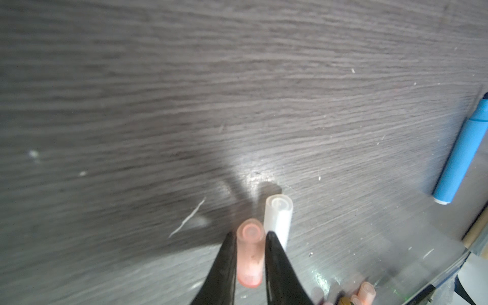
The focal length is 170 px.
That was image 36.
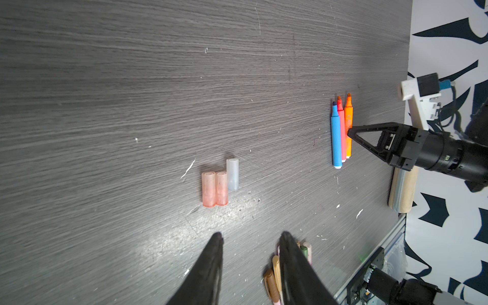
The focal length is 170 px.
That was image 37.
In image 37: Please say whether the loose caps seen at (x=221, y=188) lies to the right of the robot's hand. No.
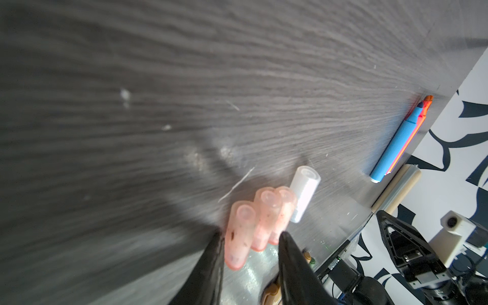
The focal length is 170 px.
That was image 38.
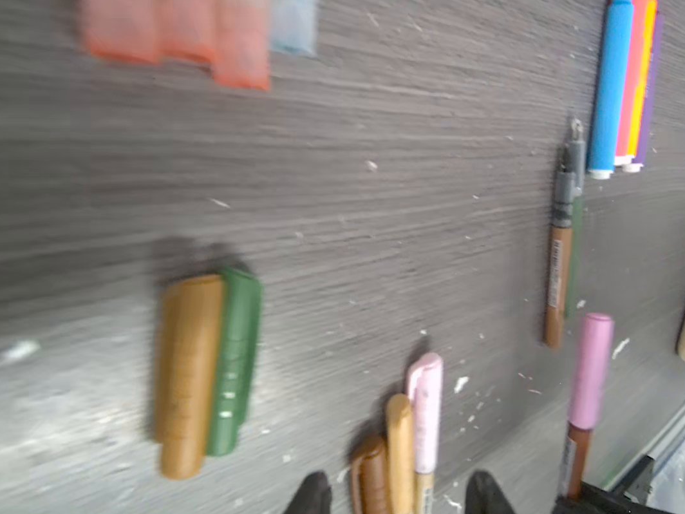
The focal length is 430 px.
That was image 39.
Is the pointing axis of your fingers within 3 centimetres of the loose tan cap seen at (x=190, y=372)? No.
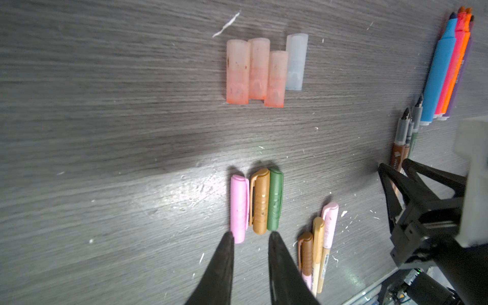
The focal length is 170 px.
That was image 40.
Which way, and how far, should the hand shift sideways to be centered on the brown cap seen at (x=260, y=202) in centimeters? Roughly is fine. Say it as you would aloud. Right by one centimetre.
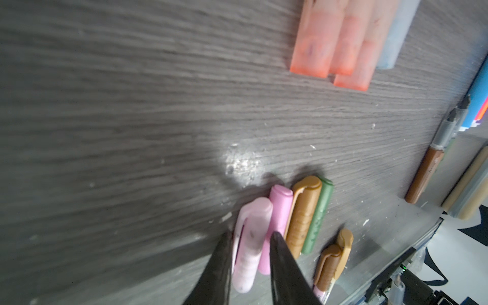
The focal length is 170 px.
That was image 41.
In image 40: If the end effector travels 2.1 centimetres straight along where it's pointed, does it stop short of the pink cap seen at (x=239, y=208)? Yes.
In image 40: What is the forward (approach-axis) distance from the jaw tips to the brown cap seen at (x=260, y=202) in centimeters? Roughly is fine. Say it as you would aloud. Five centimetres.
